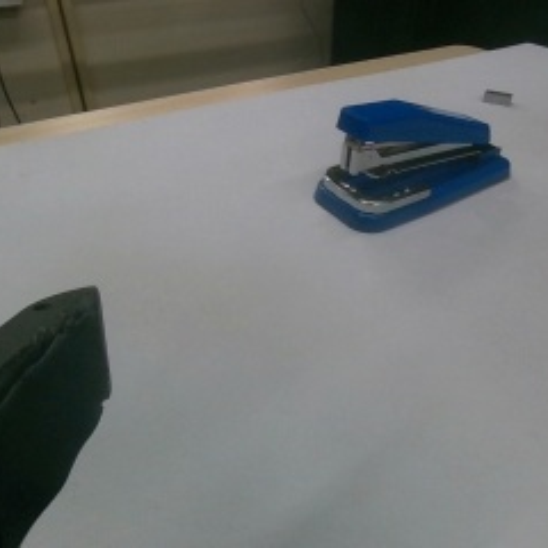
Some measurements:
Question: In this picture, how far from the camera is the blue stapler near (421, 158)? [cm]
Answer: ~29.8 centimetres

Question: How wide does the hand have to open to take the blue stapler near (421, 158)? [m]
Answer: ~0.068 metres

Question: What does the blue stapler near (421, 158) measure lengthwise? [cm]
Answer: ~10.9 centimetres

